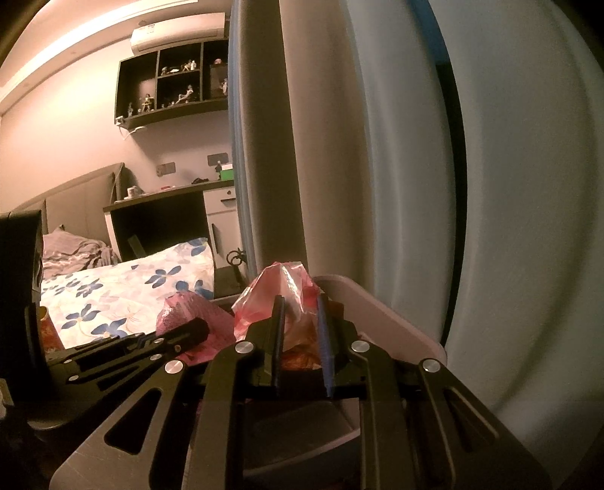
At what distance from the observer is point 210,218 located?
135.3 cm

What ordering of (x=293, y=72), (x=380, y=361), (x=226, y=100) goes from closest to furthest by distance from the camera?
(x=380, y=361), (x=293, y=72), (x=226, y=100)

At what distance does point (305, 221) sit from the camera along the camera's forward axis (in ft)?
1.22

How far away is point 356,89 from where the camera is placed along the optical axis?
0.800 feet

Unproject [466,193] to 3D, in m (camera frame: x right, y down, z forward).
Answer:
(0.134, -0.044, 0.150)

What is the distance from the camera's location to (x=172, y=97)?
4.313ft

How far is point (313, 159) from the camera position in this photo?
31.6 cm

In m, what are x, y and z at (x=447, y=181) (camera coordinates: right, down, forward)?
(0.115, -0.052, 0.152)

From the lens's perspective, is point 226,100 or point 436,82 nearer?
point 436,82

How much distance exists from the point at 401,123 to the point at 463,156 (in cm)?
6.6

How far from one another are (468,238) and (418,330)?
0.11 m

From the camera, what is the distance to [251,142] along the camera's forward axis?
1.211 feet

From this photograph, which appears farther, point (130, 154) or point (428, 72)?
point (130, 154)

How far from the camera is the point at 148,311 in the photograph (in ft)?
1.10

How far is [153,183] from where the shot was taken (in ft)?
5.34

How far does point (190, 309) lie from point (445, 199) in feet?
0.70

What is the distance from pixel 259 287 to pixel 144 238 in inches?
69.04
